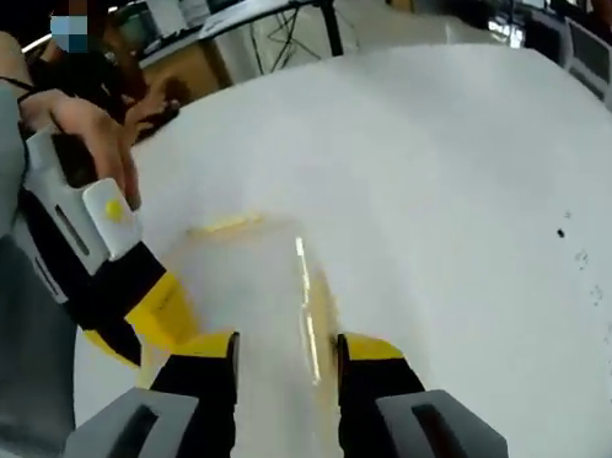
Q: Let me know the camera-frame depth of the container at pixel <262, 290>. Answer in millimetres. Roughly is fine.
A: 215mm
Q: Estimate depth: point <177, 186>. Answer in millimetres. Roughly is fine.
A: 320mm
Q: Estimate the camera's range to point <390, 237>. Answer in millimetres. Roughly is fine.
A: 218mm
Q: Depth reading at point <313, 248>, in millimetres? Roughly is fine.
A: 227mm
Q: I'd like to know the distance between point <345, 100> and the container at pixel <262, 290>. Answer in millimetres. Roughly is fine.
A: 295mm
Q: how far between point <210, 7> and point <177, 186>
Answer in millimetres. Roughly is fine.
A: 5304mm
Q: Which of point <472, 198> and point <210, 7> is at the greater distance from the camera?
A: point <210, 7>
